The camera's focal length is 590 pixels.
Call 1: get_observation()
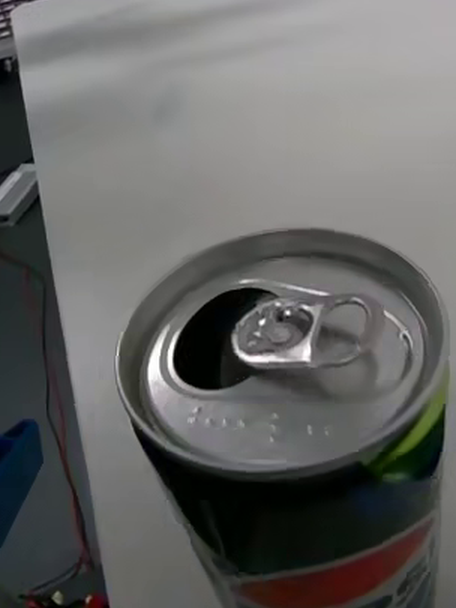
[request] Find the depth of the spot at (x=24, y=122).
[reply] 284.1 centimetres.
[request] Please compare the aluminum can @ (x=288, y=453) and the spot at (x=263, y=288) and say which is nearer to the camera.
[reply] The aluminum can @ (x=288, y=453).
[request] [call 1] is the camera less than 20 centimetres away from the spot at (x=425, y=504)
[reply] Yes.
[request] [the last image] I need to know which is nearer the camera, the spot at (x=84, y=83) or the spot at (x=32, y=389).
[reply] The spot at (x=84, y=83).
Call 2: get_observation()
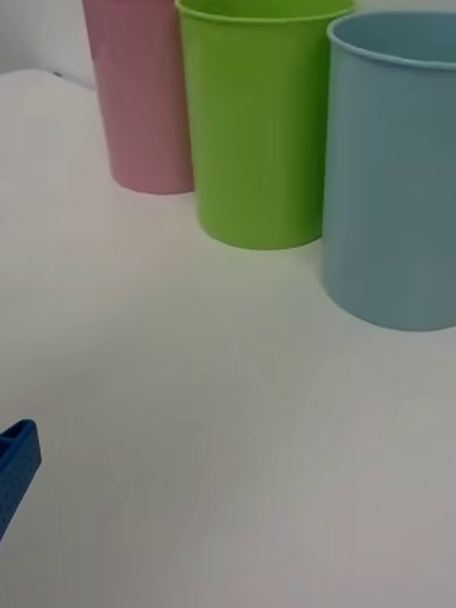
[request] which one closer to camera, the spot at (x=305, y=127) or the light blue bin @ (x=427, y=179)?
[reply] The light blue bin @ (x=427, y=179).
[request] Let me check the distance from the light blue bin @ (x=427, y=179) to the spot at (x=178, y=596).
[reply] 30.3 centimetres.
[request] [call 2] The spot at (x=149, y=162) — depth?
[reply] 66.0 centimetres.
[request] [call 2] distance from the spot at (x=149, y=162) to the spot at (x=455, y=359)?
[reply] 39.1 centimetres.
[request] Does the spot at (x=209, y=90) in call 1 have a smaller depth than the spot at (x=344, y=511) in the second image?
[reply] No.
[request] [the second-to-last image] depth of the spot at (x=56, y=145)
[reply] 42.3 centimetres.
